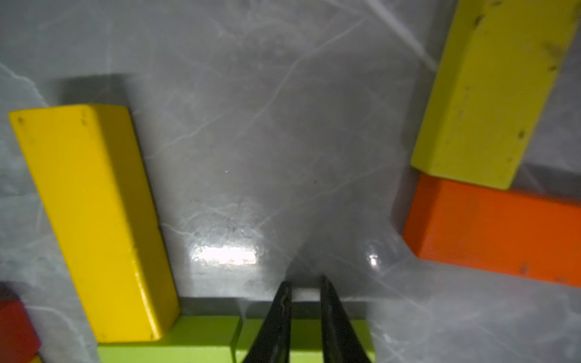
The distance from the fingertips to the orange bar at pixel <511, 232> is 87 millimeters.
Laterally, the yellow block at pixel <77, 141> lies away from the gripper tips by 75 millimeters to the left.
Lining the jaws up with the green block at pixel <200, 339> requires a translation of 43 millimeters to the left and 13 millimeters down.
